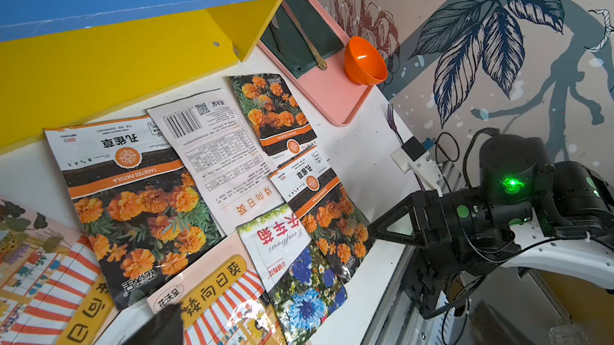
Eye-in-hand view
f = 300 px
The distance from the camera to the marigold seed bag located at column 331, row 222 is forty-five centimetres.
